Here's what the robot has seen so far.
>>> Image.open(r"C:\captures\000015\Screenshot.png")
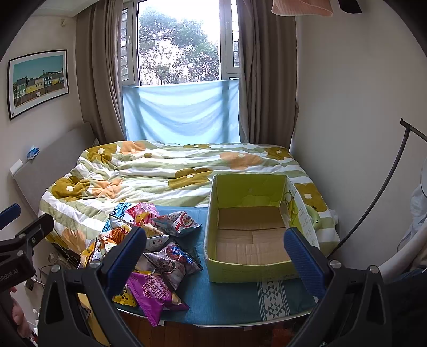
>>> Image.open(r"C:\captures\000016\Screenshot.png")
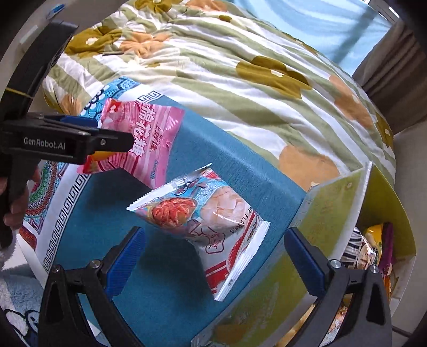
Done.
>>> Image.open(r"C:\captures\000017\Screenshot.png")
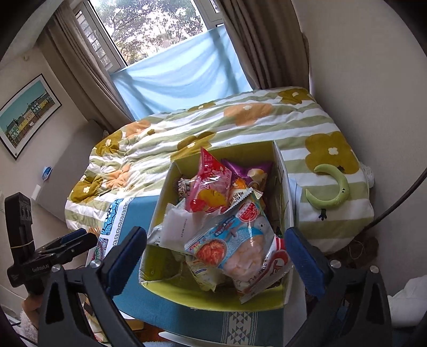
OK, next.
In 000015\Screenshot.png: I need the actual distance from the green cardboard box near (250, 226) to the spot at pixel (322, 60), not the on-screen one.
1.268 metres
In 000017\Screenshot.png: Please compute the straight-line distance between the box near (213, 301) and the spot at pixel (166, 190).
0.240 metres
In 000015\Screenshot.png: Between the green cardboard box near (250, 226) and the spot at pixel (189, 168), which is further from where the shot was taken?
The spot at pixel (189, 168)
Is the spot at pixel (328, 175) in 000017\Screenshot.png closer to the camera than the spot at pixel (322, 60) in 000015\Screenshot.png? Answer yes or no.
Yes
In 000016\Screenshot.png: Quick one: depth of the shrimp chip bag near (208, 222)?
0.128 metres
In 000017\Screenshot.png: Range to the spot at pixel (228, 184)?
0.258 metres
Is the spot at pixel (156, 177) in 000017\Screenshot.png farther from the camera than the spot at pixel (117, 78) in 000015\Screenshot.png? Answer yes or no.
No
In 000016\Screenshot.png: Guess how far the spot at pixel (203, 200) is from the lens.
0.138 metres
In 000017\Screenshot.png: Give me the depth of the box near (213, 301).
0.193 metres
